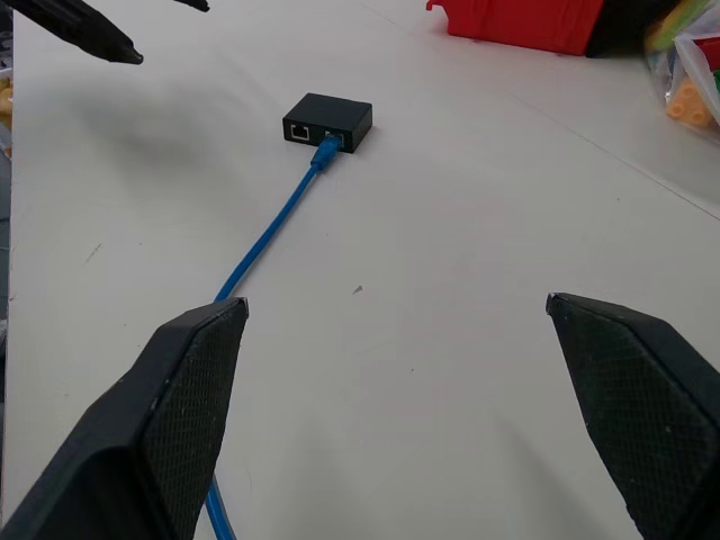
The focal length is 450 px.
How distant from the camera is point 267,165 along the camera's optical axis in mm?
294

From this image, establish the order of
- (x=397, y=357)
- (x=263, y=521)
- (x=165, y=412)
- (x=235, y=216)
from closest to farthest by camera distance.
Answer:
1. (x=165, y=412)
2. (x=263, y=521)
3. (x=397, y=357)
4. (x=235, y=216)

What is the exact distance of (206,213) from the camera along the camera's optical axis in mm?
259

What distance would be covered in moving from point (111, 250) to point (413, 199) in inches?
6.77

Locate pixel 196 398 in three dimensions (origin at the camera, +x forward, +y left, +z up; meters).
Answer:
(0.072, 0.026, -0.021)

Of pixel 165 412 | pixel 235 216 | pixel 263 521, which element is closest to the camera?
pixel 165 412

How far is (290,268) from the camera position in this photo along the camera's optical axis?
0.227 meters

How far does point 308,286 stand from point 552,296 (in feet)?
0.441

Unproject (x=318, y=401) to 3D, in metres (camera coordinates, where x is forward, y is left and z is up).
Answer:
(0.175, 0.014, -0.052)

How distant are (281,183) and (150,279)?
0.326 feet

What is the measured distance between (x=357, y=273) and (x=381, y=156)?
11.2 cm

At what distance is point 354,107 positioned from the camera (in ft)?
1.058

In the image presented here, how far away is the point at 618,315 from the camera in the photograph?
79mm

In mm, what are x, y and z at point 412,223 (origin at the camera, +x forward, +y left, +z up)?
(252, -33, 26)

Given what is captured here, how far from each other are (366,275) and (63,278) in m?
0.155

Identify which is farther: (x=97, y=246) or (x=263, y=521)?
(x=97, y=246)

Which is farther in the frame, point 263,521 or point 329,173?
point 329,173

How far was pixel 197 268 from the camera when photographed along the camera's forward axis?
22.8 cm

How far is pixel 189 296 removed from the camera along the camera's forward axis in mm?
215

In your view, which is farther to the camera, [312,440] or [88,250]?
[88,250]

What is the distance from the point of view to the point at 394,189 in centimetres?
27.5

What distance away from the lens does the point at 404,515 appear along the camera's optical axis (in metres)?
0.145

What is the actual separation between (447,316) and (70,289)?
0.186m
